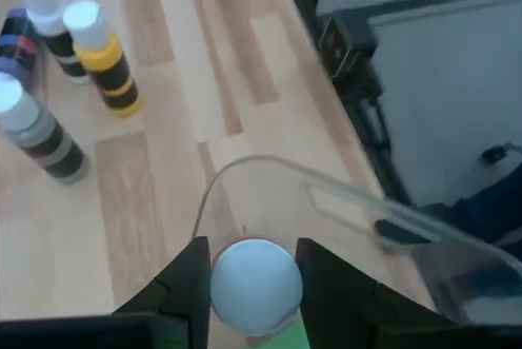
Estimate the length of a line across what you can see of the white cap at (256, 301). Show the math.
Physical size ≈ 2.7 cm
Edge pixels: (256, 238), (256, 336)
Size in pixels = 336 - 238 = 98 px
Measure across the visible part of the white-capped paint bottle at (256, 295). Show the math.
Physical size ≈ 2.7 cm
Edge pixels: (256, 238), (256, 336)
Size in pixels = 336 - 238 = 98 px
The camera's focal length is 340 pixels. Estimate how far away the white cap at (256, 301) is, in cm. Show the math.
Distance = focal length * physical size / size in pixels = 340 * 2.7 / 98 = 9.4 cm
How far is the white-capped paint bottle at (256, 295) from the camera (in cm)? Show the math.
Distance = focal length * physical size / size in pixels = 340 * 2.7 / 98 = 9.4 cm
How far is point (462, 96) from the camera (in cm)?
129.6
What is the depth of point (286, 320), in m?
0.096
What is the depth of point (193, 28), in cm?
36.0
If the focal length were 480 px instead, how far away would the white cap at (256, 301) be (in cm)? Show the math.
Distance = focal length * physical size / size in pixels = 480 * 2.7 / 98 = 13.2 cm
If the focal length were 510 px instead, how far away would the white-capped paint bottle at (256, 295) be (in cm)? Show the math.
Distance = focal length * physical size / size in pixels = 510 * 2.7 / 98 = 14.1 cm
